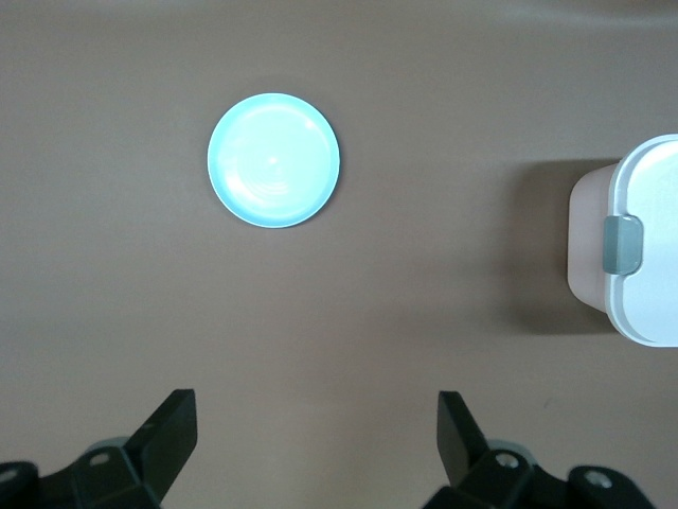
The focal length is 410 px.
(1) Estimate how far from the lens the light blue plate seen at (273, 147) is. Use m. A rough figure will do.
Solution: Maybe 0.59 m.
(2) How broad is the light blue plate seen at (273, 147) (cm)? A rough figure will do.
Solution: 19 cm
